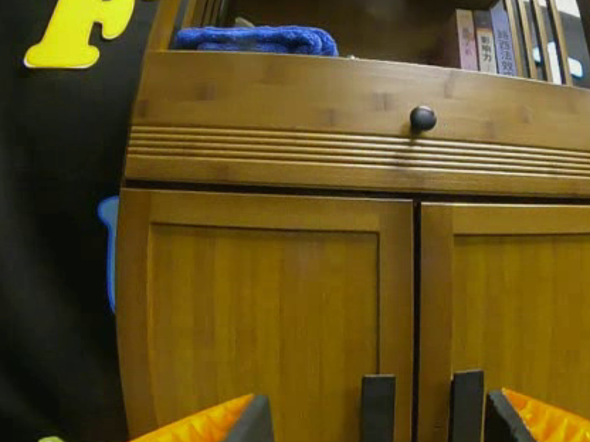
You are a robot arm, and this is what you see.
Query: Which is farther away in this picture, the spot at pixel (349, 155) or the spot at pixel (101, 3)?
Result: the spot at pixel (101, 3)
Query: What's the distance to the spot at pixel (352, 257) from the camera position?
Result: 40.7 centimetres
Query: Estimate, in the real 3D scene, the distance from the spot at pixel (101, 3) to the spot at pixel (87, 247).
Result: 60.8 centimetres
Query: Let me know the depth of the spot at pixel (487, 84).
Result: 42.5 centimetres
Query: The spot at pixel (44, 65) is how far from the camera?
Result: 82.1 centimetres
